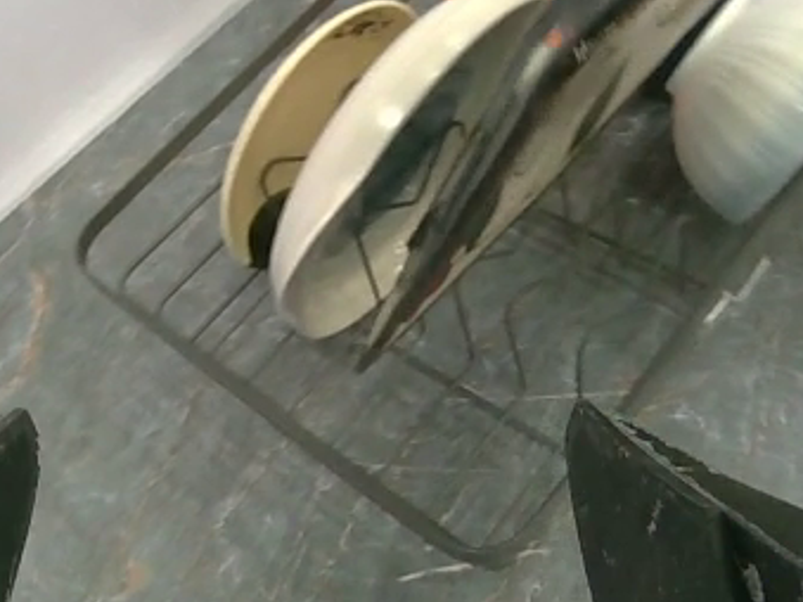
Which side edge of the frame is the dish rack seen at (605, 278) closest to: left or right?
right
Suppose a robot must pull the dish rack seen at (605, 278), not push it, so it ends up further off-centre in the image. Which side of the dish rack seen at (605, 278) should the gripper hold, left or right?
right
